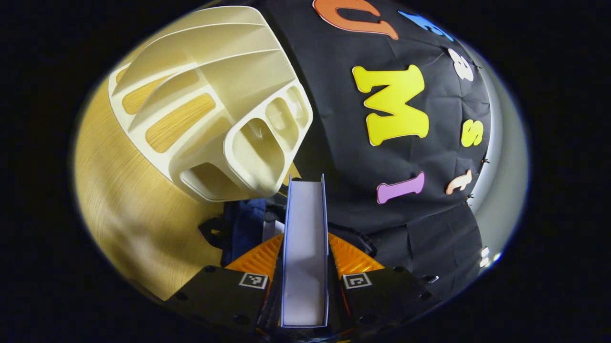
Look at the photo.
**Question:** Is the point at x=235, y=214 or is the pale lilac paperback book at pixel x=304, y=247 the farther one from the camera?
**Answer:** the point at x=235, y=214

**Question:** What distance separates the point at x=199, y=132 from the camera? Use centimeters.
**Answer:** 21.8cm

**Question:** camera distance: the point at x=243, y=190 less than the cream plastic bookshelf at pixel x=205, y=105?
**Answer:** yes

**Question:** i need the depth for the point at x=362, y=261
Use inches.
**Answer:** 3.3in

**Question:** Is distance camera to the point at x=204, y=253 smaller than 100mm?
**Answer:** no

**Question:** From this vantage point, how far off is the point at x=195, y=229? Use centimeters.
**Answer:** 17.5cm

